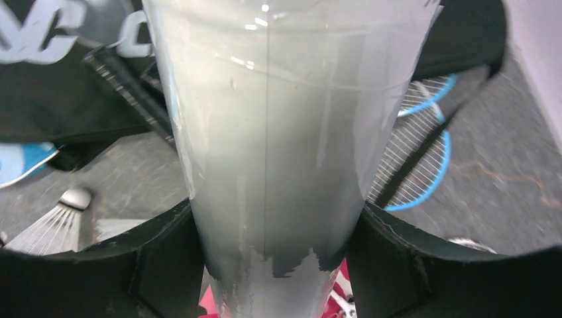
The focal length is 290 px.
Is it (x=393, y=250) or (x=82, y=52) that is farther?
(x=82, y=52)

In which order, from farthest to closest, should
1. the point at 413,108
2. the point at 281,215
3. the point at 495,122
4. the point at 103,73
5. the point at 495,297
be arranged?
the point at 495,122
the point at 413,108
the point at 103,73
the point at 281,215
the point at 495,297

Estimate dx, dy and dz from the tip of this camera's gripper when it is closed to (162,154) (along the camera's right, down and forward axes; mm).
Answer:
(-139, -24, 193)

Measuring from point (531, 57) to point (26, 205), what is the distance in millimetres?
707

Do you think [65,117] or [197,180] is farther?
[65,117]

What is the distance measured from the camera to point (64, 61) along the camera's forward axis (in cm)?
29.7

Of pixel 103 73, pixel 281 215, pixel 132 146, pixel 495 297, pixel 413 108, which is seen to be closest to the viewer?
pixel 495 297

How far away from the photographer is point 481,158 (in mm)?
421

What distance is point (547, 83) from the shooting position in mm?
438

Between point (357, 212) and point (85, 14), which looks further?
point (85, 14)

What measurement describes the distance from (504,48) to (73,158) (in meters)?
0.53

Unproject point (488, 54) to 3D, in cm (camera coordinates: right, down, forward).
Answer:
(26.3, -13.3, 35.8)

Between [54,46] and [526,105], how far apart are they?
2.058 ft

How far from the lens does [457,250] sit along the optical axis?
0.07m

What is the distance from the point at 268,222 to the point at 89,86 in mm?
315

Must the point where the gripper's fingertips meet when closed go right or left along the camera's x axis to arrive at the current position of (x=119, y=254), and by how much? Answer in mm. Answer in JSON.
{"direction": "left", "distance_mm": 34}

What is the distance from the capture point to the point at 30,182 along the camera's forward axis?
318 mm

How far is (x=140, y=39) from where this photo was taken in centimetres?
31.1

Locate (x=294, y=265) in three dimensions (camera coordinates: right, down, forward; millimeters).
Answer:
(5, 35, 95)

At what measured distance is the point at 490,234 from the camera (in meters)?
0.43

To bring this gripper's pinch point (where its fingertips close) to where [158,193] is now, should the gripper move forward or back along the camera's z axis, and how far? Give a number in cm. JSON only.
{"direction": "forward", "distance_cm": 19.3}

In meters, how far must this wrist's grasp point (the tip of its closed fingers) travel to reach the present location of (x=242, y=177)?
0.08

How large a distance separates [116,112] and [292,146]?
30.8 cm

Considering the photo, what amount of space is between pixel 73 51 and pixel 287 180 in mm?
340

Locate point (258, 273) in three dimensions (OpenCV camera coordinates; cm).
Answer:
(-0.7, 3.9, 9.7)

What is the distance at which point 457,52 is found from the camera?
35.3 centimetres

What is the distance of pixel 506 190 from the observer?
0.43m
